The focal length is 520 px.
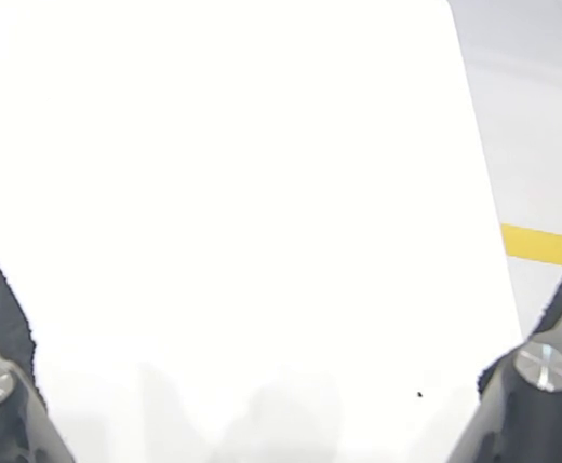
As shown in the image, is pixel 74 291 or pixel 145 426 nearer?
pixel 145 426

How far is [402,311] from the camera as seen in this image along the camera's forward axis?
246 millimetres

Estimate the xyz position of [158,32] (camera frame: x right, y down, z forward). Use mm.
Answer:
(-76, -124, 321)

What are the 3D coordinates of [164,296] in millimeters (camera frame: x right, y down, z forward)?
(-51, 29, 228)

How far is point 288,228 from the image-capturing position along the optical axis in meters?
0.259

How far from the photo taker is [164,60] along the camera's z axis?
1.010 feet

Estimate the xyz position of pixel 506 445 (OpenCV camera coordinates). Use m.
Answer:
(0.032, 0.030, 0.073)

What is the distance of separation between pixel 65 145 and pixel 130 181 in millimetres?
41

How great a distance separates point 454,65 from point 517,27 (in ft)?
5.871

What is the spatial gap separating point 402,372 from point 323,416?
4.2 centimetres

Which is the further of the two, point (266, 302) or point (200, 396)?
point (266, 302)

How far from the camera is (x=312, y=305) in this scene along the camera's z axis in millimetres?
238

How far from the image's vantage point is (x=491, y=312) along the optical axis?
254 mm

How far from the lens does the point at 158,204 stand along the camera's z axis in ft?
0.828

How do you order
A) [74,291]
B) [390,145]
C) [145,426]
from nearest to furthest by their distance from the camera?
[145,426], [74,291], [390,145]

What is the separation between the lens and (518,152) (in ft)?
4.914

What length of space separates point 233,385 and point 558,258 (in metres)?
1.303

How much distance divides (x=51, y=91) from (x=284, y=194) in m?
0.141

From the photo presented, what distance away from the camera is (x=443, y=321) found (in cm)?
24.7

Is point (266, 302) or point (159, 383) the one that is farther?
point (266, 302)

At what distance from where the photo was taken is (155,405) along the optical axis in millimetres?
203

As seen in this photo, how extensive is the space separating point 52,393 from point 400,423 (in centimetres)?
14.1

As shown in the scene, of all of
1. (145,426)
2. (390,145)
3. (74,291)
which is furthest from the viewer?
(390,145)
